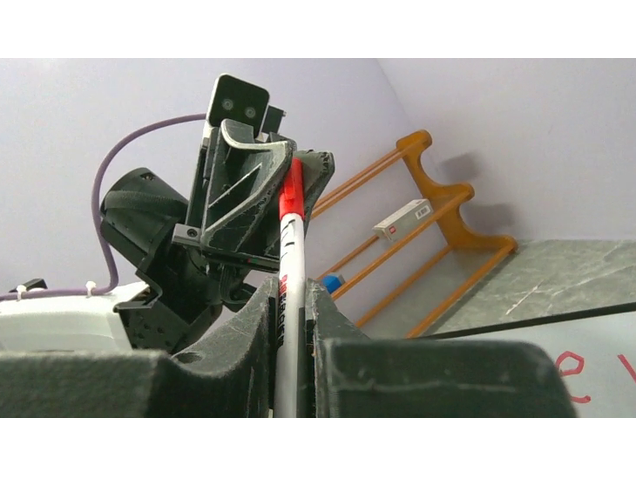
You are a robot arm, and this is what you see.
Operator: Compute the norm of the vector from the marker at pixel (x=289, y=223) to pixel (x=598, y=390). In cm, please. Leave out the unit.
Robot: 24.8
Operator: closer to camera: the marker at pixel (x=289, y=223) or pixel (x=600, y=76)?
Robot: marker at pixel (x=289, y=223)
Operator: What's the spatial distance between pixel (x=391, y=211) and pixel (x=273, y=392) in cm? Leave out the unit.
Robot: 79.6
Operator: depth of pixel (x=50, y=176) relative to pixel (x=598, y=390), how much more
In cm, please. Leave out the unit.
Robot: 40.6
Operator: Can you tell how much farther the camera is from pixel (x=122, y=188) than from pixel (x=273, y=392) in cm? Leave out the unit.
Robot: 18.7
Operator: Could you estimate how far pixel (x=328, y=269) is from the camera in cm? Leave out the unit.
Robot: 82.1
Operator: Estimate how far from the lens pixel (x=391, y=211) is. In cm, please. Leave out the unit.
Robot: 87.2
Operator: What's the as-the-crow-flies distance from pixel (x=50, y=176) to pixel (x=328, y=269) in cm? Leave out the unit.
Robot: 55.3
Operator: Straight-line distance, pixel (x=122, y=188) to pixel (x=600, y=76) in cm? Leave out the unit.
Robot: 62.7
